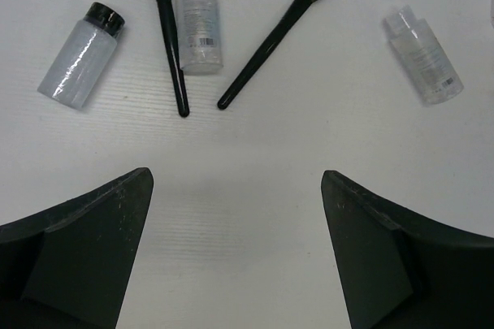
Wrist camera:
<question>Relative to the black cap @ (101,15), is steering to the left a move away from or toward it?</question>
<answer>toward</answer>
<question>Of the gripper's right or left sides in the wrist camera view, which one has the black cap @ (101,15)?</question>
<answer>left</answer>
